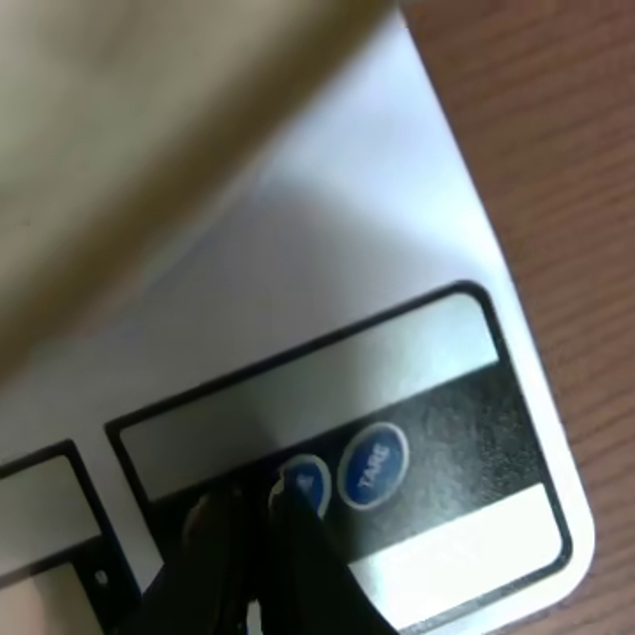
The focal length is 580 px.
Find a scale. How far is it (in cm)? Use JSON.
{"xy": [313, 353], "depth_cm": 9.5}
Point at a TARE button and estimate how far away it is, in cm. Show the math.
Position in the image: (374, 457)
Edge pixels: (347, 504), (398, 428)
Apparent size = sqrt((398 - 347)**2 + (504 - 428)**2) = 92 px
True size ~ 1.6 cm
Distance from the camera = focal length * true size / apparent size = 580 * 1.6 / 92 = 10.1 cm
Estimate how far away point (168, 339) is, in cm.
9.3
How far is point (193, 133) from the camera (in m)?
0.095
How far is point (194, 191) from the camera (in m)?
0.094
